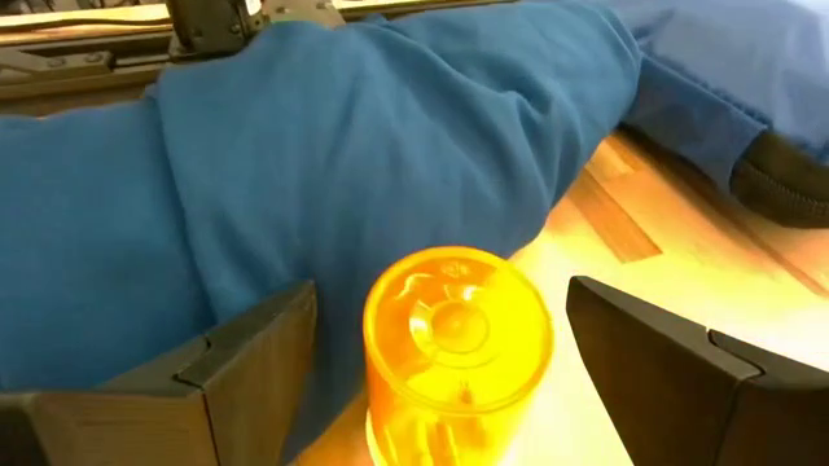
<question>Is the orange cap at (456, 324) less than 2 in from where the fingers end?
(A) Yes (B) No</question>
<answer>(A)</answer>
